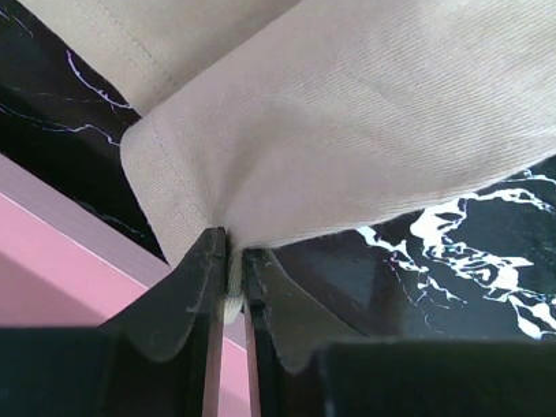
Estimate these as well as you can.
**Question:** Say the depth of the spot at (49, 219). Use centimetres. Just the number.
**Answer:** 21.1

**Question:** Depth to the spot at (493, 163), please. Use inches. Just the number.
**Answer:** 5.1

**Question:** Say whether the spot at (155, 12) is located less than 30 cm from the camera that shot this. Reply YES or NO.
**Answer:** YES

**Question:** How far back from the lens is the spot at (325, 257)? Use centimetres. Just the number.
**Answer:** 22.2

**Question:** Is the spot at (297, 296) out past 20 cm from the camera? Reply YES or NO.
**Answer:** NO

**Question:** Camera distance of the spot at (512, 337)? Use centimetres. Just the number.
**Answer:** 22.5

